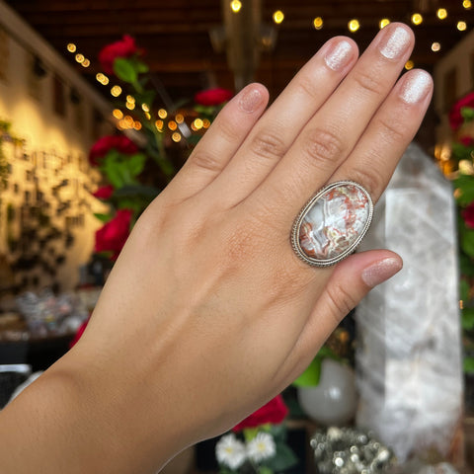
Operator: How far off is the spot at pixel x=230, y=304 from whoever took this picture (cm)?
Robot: 30.6 centimeters
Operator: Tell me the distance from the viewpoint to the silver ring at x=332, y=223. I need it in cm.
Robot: 30.7 centimeters
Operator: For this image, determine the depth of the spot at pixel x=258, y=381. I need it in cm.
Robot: 29.8 centimeters
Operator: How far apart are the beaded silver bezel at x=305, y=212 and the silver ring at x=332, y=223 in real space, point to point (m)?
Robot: 0.011 meters
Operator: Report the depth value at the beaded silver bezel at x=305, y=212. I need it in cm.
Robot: 30.8 centimeters
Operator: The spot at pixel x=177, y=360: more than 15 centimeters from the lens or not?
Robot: yep
